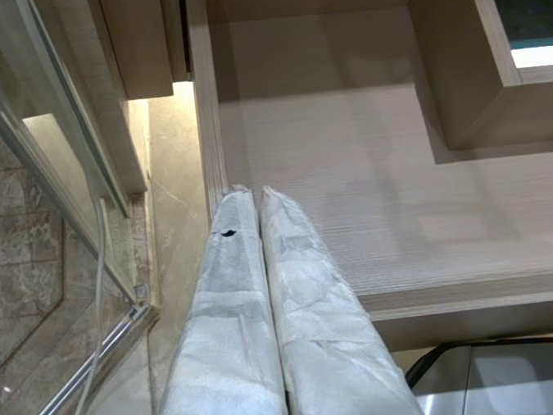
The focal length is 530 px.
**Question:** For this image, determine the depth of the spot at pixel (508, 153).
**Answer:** Roughly 61.0 cm.

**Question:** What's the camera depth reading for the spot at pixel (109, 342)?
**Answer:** Roughly 69.8 cm.

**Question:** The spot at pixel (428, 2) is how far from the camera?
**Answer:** Roughly 60.2 cm.

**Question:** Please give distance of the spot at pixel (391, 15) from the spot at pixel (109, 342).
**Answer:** Roughly 55.1 cm.

